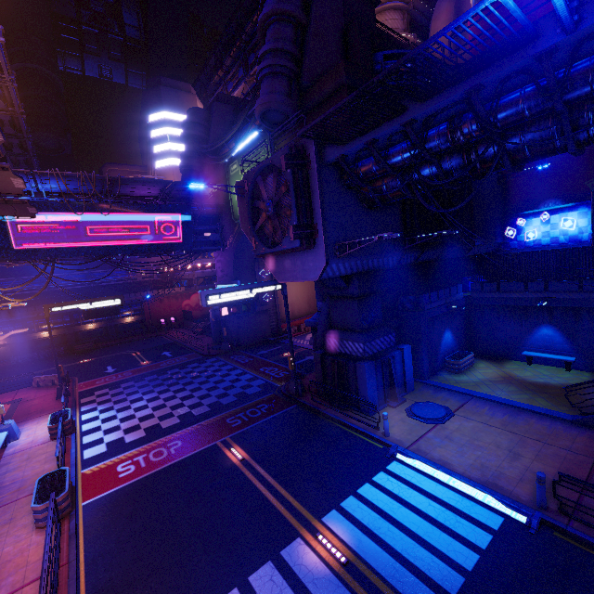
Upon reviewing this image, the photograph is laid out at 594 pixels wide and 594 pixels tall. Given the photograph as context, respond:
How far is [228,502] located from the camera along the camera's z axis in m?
10.7

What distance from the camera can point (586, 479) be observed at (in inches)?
380

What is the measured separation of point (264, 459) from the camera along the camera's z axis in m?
12.9

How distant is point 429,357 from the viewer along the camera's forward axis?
18.5 meters

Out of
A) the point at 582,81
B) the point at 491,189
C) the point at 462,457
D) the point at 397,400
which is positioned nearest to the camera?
the point at 582,81

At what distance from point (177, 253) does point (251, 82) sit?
37493 mm

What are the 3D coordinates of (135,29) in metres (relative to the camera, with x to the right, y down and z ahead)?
(-34.97, -58.15, 64.50)

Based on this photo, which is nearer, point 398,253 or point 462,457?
point 462,457

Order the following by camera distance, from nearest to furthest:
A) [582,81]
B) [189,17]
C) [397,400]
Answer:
[582,81]
[397,400]
[189,17]

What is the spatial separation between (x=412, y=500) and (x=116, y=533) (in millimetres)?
9924

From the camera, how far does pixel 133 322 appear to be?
47.4 meters

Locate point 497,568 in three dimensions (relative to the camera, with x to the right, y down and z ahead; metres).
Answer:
(5.05, 6.85, 7.50)

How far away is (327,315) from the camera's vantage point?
62.7 ft

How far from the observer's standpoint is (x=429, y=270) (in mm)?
18734

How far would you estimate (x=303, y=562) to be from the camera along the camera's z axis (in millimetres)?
8203

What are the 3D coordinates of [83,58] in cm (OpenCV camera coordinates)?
(-4480, -5007, 6247)

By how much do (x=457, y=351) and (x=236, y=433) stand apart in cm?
1523

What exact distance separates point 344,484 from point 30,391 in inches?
1123

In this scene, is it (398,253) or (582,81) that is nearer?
(582,81)

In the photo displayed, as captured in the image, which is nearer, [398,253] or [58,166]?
[398,253]

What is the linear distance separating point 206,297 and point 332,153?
903cm

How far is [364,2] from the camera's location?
67.5ft

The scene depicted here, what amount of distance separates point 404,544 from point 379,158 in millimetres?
12462
